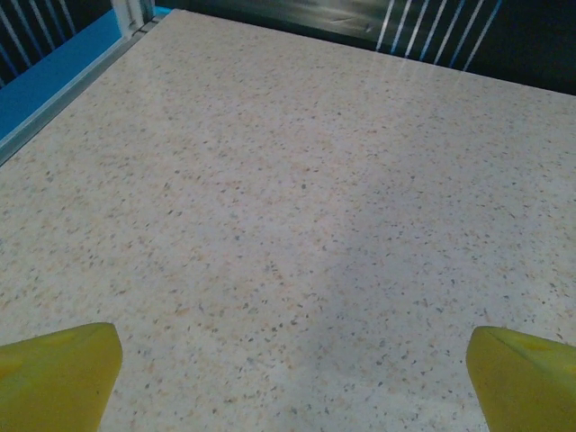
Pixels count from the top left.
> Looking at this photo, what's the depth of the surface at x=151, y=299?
21.0 centimetres
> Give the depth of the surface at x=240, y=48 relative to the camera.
40.2 centimetres
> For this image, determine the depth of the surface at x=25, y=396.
6.3 centimetres
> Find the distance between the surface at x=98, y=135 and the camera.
29.2 centimetres
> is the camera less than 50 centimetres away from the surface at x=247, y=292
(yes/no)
yes
